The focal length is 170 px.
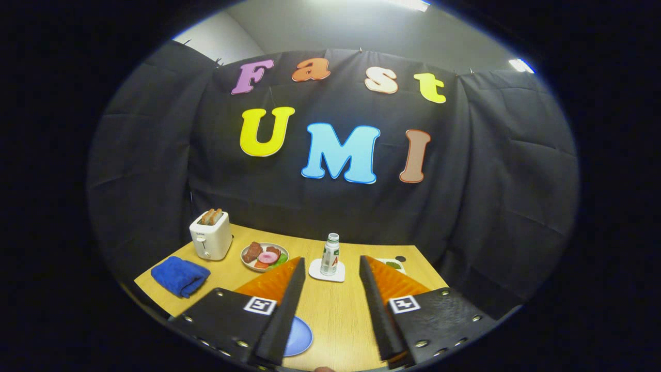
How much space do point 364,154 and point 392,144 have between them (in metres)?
0.15

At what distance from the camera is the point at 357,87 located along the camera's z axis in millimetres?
704

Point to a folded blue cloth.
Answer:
(179, 276)

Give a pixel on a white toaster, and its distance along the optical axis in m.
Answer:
(210,236), 0.491 m

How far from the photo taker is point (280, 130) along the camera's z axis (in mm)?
779

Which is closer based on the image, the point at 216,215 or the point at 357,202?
the point at 216,215

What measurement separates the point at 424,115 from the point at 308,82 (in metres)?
0.64

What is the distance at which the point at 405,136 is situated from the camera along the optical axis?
2.434ft

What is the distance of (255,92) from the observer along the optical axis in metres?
0.74

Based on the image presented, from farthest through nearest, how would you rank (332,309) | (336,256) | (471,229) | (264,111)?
1. (264,111)
2. (471,229)
3. (336,256)
4. (332,309)

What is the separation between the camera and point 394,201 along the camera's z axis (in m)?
0.82

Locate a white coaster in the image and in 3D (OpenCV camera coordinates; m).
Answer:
(336, 278), at (0.008, 0.369, 0.563)

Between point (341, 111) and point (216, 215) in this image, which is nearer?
point (216, 215)

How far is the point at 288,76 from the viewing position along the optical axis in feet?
2.33

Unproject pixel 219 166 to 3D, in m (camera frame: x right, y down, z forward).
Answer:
(-0.694, -0.184, 0.840)

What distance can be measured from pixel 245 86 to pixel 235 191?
2.463ft

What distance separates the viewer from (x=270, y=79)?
71.7 centimetres

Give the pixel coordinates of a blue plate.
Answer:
(299, 337)

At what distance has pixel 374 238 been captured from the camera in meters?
0.87

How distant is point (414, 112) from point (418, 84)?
0.22 m

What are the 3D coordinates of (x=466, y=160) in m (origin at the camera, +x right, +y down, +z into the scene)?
(0.707, -0.198, 0.687)
